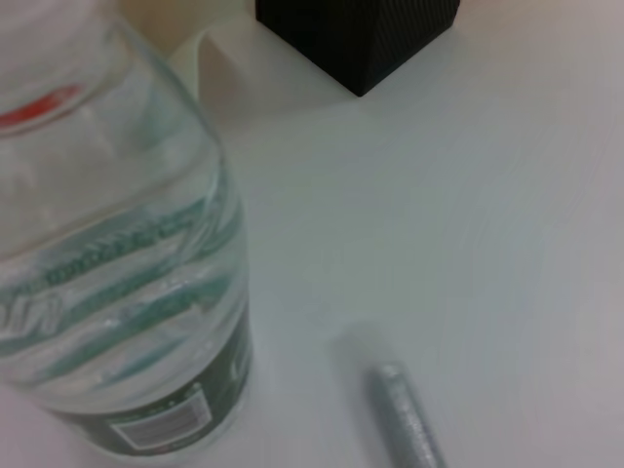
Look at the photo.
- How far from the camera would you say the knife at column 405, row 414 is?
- 0.204 metres.
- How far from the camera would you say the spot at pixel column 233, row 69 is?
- 0.277 metres.
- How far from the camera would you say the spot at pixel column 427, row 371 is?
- 0.212 metres.
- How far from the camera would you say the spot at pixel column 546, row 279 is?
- 0.233 metres.
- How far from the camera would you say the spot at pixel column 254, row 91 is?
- 0.271 metres.
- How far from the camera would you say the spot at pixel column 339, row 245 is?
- 0.235 metres.
